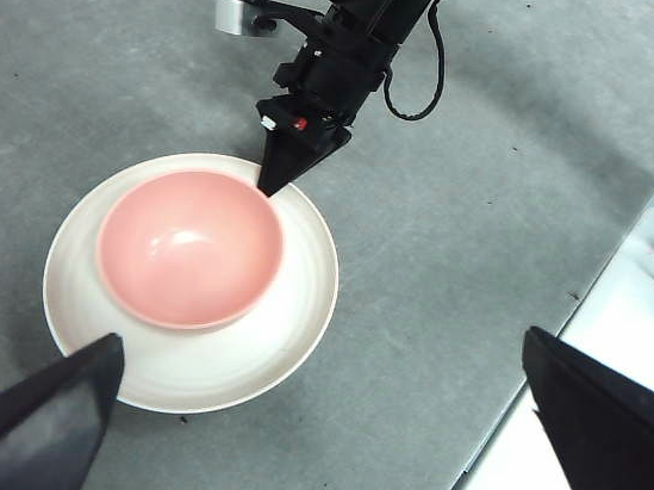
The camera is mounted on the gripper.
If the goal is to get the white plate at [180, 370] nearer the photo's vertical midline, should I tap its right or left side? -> Left
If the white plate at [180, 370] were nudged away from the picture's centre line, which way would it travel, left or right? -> Left
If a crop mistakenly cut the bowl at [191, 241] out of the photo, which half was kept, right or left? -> Right
